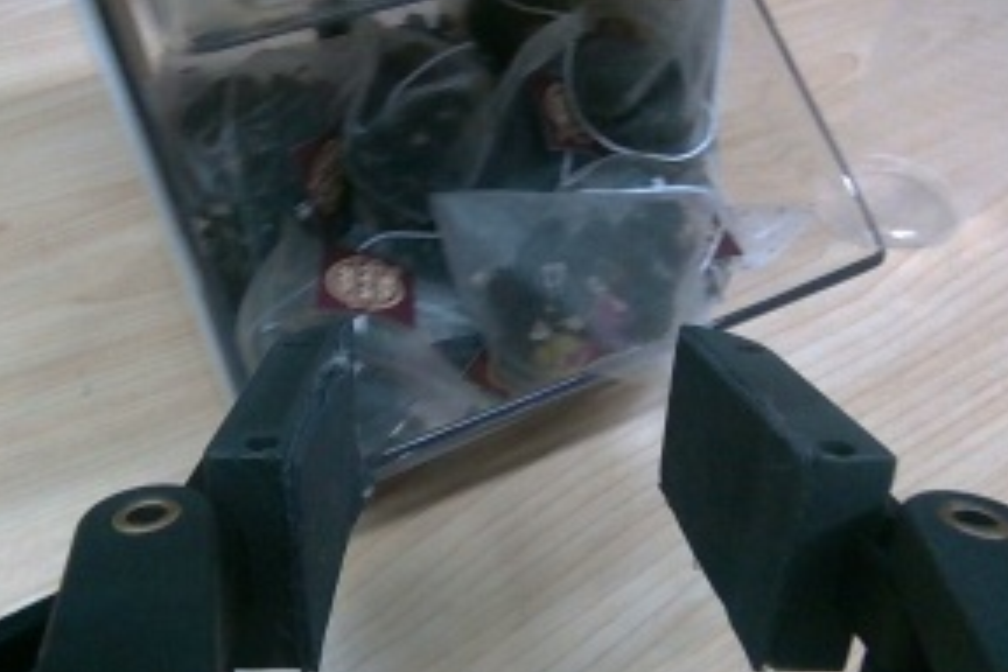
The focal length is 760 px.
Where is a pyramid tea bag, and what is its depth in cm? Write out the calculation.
Location: (568, 285)
Edge pixels: (575, 192), (578, 370)
Span in the image = sqrt((578 - 575)^2 + (370 - 192)^2) = 178 px
Actual span: about 3.5 cm
Depth = focal length * actual span / span in the image = 760 * 3.5 / 178 = 14.9 cm
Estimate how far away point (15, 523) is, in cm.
19.8
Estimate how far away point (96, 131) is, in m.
0.307
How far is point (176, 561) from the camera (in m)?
0.064
